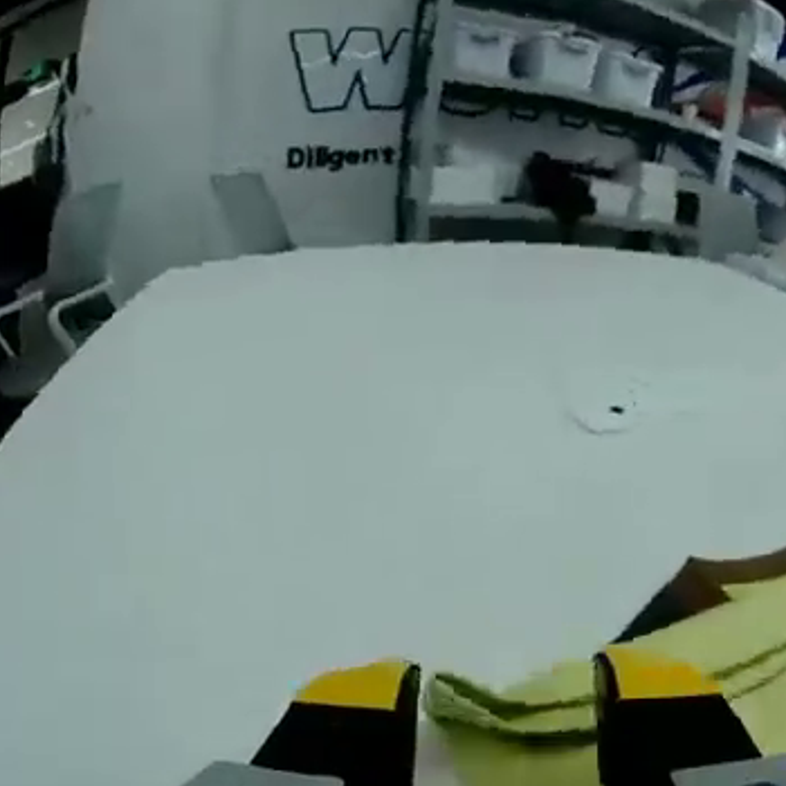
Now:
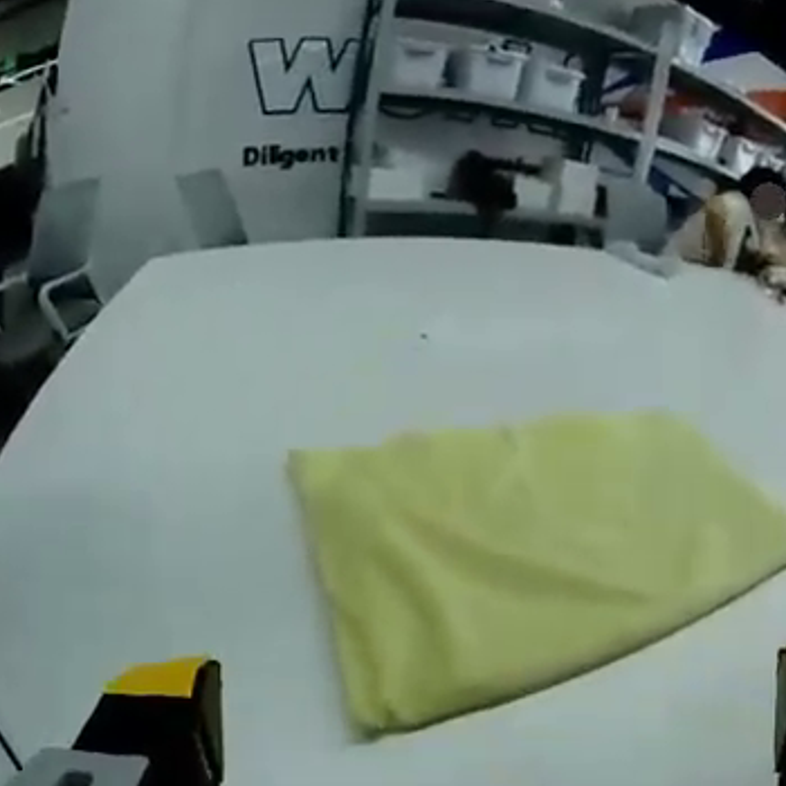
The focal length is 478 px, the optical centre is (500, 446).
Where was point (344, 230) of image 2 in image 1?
[403, 236]
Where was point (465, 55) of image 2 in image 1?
[535, 42]
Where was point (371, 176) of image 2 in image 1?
[434, 176]
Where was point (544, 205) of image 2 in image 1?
[624, 210]
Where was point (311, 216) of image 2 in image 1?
[363, 222]
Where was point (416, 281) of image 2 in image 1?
[547, 303]
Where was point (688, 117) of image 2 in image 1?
[762, 117]
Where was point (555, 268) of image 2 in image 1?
[700, 286]
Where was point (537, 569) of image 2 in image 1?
out of view
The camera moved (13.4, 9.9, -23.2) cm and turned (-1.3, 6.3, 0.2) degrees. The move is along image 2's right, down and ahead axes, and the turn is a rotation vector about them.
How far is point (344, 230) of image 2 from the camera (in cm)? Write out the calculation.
Match in image 1: (403, 236)
Lens distortion: too large to triangulate
Estimated depth ≈ 239.7 cm
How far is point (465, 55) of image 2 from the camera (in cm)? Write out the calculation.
Match in image 1: (535, 42)
Lens distortion: too large to triangulate
Estimated depth ≈ 163.0 cm
